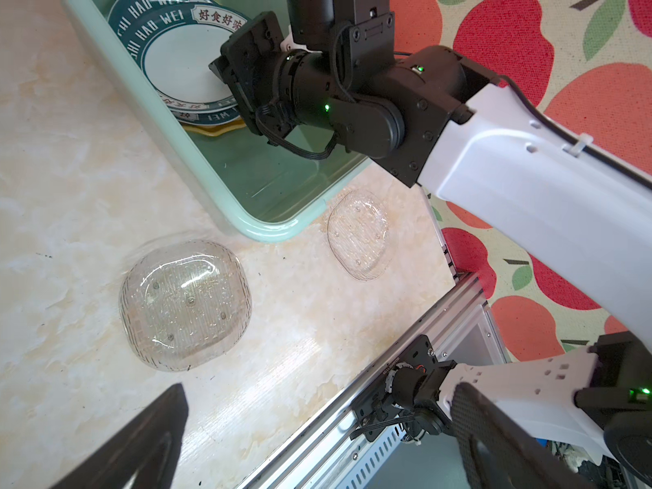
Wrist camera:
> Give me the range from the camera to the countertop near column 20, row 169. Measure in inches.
Roughly 11 inches.
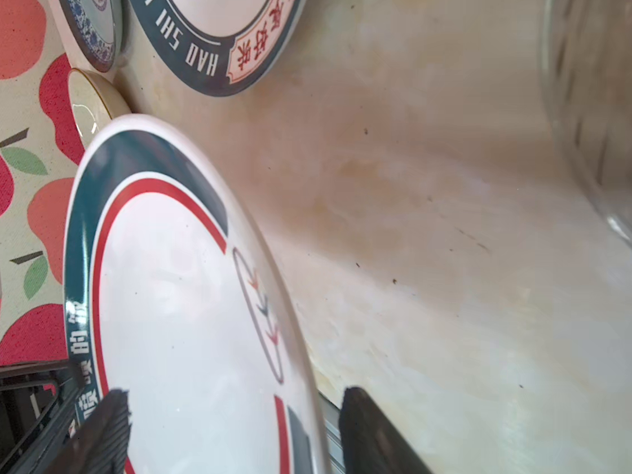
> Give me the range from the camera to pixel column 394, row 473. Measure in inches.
Roughly 3 inches.
